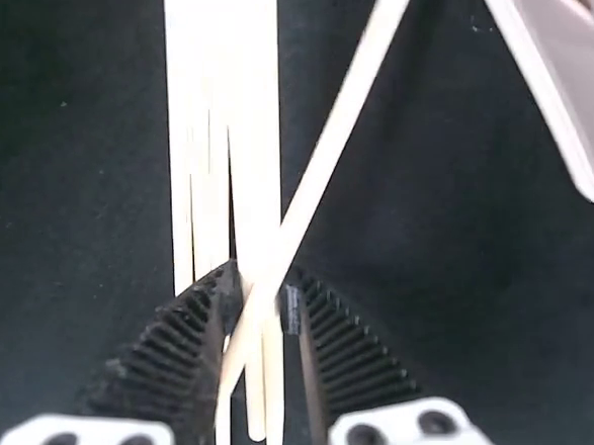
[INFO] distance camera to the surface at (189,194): 15 cm
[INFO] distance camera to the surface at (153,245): 16 cm
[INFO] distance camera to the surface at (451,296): 18 cm
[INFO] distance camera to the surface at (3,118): 14 cm
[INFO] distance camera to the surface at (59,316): 16 cm
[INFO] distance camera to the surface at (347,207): 16 cm
